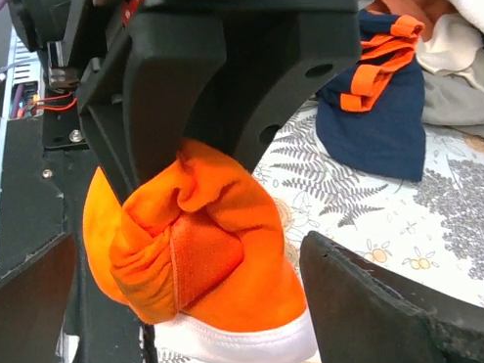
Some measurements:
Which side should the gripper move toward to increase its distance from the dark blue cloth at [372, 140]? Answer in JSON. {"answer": "left"}
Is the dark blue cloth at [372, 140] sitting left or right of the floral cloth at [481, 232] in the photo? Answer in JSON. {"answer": "left"}
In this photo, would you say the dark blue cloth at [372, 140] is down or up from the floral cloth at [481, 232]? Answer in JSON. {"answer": "up"}
